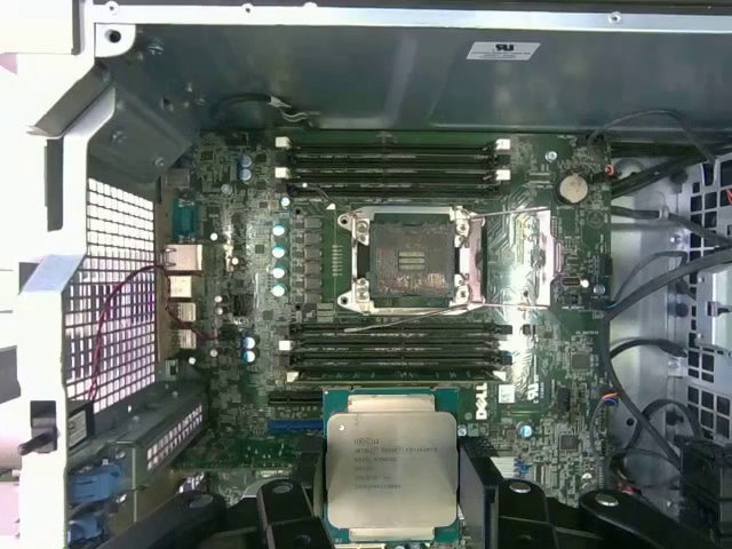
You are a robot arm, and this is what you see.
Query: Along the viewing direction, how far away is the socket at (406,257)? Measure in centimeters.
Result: 31.8cm
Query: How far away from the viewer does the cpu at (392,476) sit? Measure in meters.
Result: 0.144m
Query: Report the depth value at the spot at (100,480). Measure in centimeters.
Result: 19.6cm
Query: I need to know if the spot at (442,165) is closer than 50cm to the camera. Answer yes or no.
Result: Yes
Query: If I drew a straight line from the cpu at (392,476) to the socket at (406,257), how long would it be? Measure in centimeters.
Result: 19.2cm
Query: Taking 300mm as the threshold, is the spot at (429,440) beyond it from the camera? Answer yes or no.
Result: No
